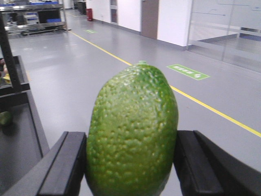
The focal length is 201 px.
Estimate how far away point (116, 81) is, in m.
0.116
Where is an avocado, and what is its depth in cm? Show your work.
Position in the image: (132, 122)
Edges: (90, 125), (176, 135)
Size in pixels = √((176 − 90)² + (135 − 125)²) = 87 px
True size ≈ 4.6 cm
Distance = focal length × true size / size in pixels = 201 × 4.6 / 87 = 10.6 cm
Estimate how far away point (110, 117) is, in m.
0.103
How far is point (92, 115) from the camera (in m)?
0.116
